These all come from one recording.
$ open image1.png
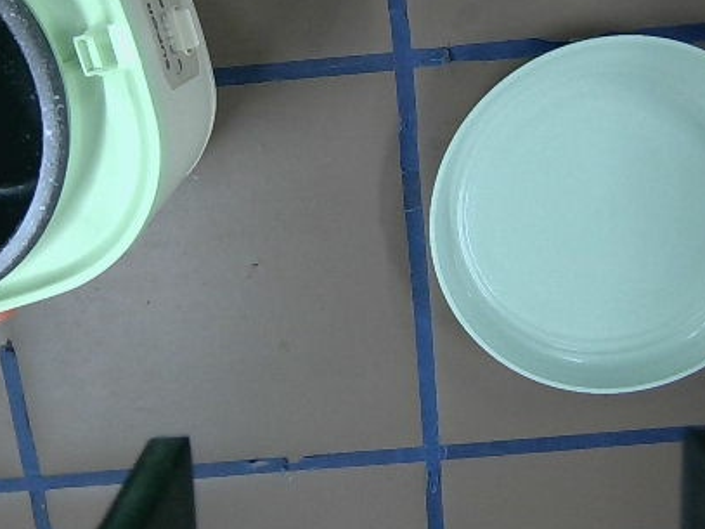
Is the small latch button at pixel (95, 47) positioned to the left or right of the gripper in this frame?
Left
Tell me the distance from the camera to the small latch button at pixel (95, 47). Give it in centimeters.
25.8 centimetres
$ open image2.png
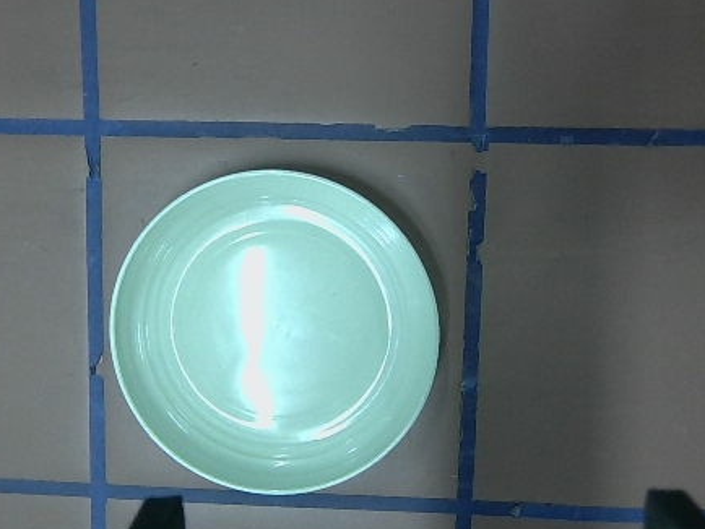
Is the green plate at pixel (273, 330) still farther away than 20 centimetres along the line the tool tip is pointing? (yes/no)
Yes
